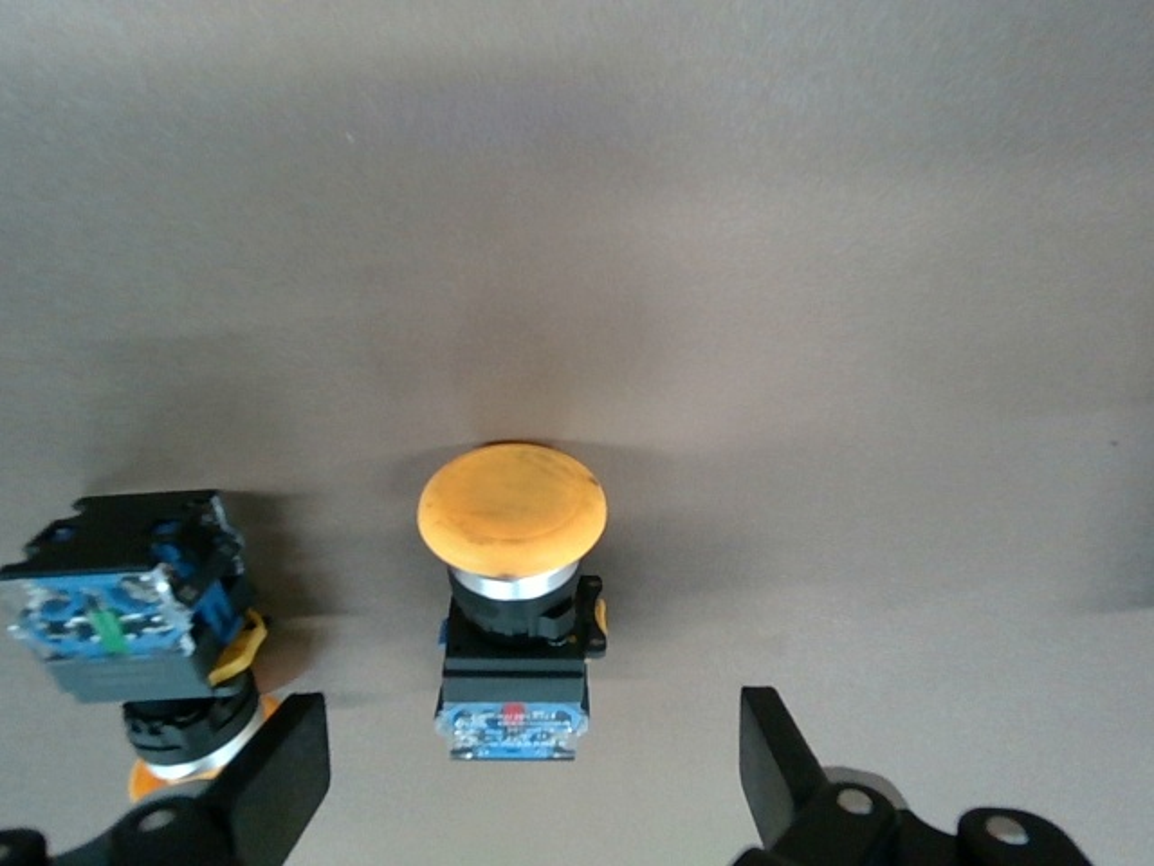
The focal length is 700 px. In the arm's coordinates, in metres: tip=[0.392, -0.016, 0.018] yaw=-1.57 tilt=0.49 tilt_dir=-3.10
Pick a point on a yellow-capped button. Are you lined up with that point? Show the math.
Yellow-capped button: pixel (514, 598)
Spot straight below the gripper: (539, 703)
Gap right in the image ~ -0.003 m
Gap up in the image ~ 0.036 m
Image right, in the arm's axes = (cos(yaw), sin(yaw)) = (cos(-1.57), sin(-1.57)) = (0.001, -1.000)
Image up, in the arm's axes = (-sin(yaw), cos(yaw)) = (1.000, 0.001)
Move = gap right * image right + gap up * image up = -0.003 * (0.001, -1.000) + 0.036 * (1.000, 0.001) = (0.036, 0.003) m
Target = tip + move = (0.392, -0.016) + (0.036, 0.003) = (0.428, -0.013) m
Length of the move = sqrt(0.036**2 + 0.003**2) = 0.036 m
Lined up (within 0.02 m)? 0.036 >= 0.02, so no
